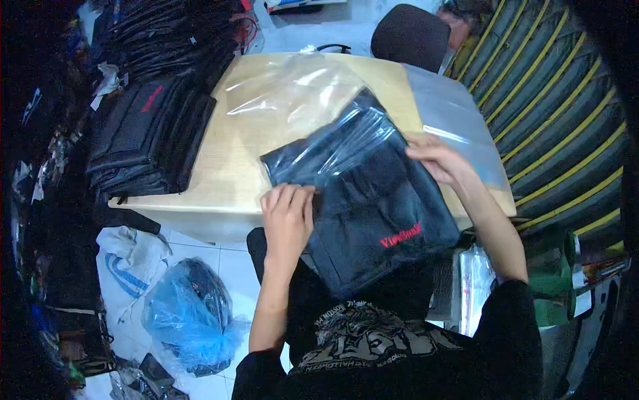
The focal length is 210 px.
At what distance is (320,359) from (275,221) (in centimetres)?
20.8

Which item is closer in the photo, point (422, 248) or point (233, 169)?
point (422, 248)

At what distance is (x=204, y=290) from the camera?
0.850m

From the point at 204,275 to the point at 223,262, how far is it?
5.74 inches

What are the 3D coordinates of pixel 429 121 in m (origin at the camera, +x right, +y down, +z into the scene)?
(0.292, -0.232, 0.478)

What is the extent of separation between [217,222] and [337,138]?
3.259 feet

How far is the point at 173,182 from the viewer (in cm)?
33.1

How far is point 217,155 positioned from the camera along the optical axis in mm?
398

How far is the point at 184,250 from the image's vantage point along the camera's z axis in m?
1.026

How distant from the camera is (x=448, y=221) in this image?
0.953ft

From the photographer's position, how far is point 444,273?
2.048 ft

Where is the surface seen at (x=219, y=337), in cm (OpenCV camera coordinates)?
(-50.8, 64.4, 74.8)

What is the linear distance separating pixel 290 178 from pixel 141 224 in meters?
1.273

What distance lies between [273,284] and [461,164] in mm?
357

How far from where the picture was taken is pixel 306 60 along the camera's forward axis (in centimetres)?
43.5

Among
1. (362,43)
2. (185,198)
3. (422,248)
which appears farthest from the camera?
(362,43)

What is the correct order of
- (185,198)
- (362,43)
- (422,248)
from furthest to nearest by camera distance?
(362,43) > (185,198) > (422,248)

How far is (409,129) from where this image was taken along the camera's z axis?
0.460 metres

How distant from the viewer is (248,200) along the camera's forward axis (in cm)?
38.0

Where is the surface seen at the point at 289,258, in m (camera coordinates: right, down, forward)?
(-0.053, 0.082, 0.303)

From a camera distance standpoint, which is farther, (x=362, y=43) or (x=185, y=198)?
(x=362, y=43)

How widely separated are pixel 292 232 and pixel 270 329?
188 mm
